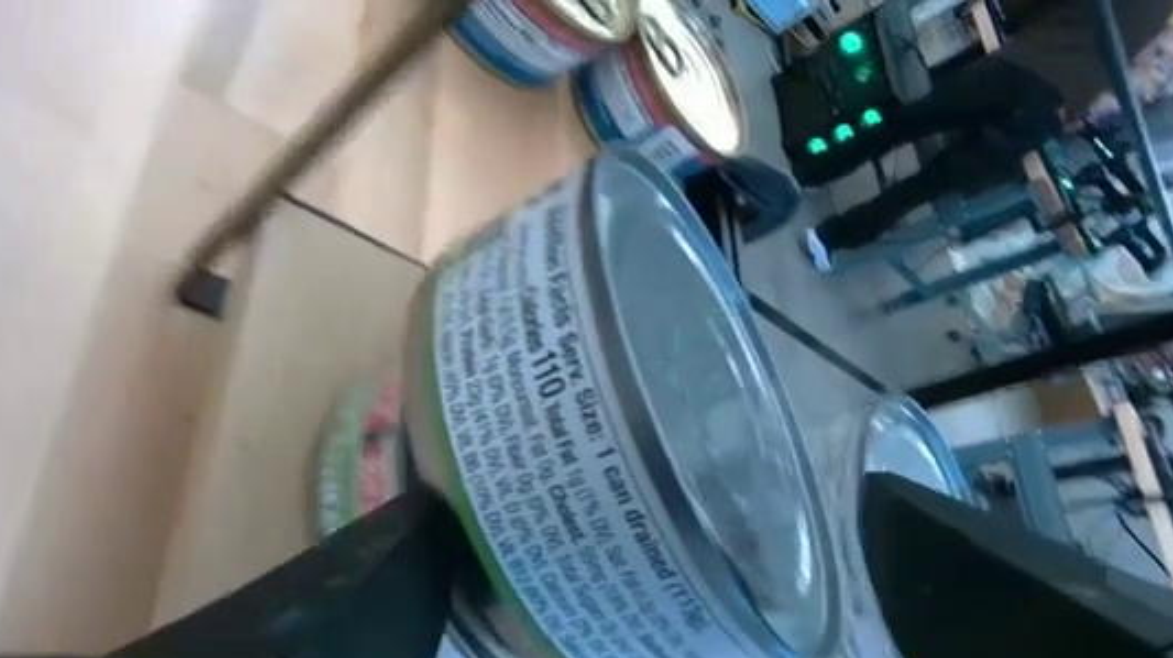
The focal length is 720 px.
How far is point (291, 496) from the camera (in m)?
0.131
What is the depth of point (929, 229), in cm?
280.0
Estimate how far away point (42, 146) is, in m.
0.159
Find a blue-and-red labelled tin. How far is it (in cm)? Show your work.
Location: (531, 40)
Endpoints: (458, 42), (619, 42)
Size in pixels = 619 - 458 = 161 px
Actual size ≈ 6.5 cm
Depth = focal length * actual size / size in pixels = 720 * 6.5 / 161 = 29.1 cm
